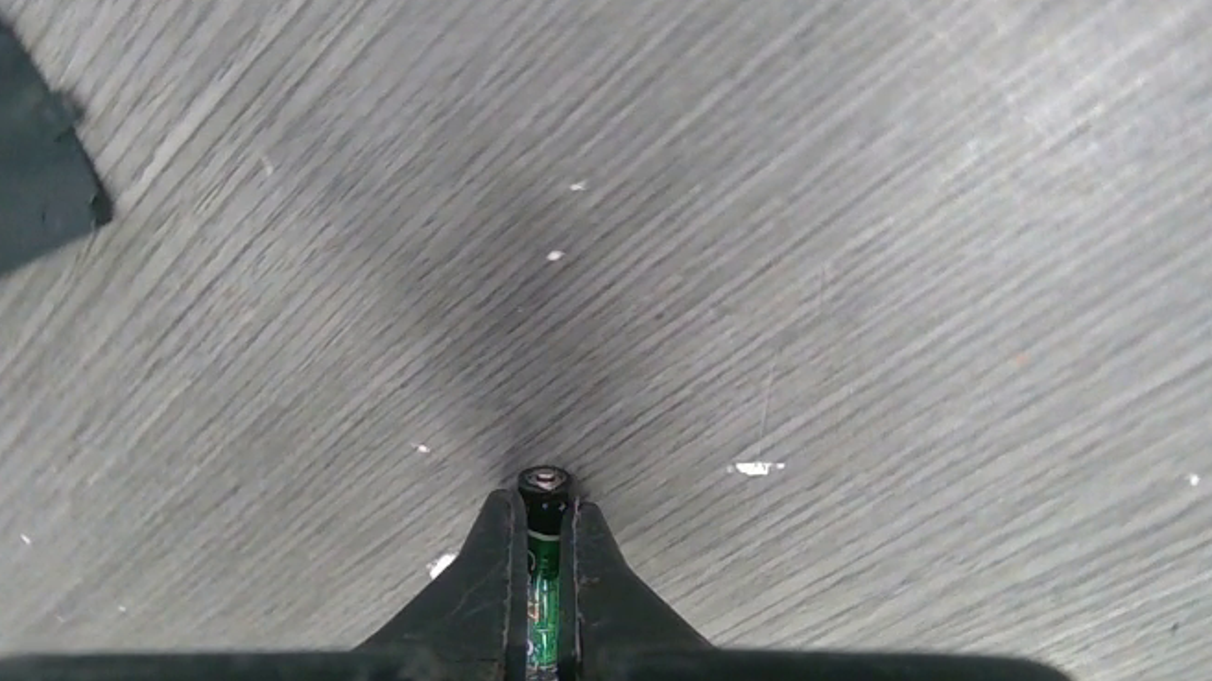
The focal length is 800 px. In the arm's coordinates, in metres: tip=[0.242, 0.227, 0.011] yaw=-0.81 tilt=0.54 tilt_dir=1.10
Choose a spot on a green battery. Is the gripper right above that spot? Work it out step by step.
Green battery: at (543, 480)
Going straight down, the gripper lands at: (554, 515)
Gap right in the picture ≈ -0.002 m
Gap up in the picture ≈ 0.008 m
Picture right, in the arm's axes = (cos(yaw), sin(yaw)) = (cos(-0.81), sin(-0.81)) = (0.689, -0.724)
Picture up, in the arm's axes = (-sin(yaw), cos(yaw)) = (0.724, 0.689)
Move = gap right × picture right + gap up × picture up = -0.002 × (0.689, -0.724) + 0.008 × (0.724, 0.689) = (0.004, 0.007) m
Goal = tip + move = (0.242, 0.227) + (0.004, 0.007) = (0.246, 0.234) m
Length of the move = √(0.004² + 0.007²) = 0.008 m
Lined up (within 0.02 m)? 0.008 < 0.02, so yes
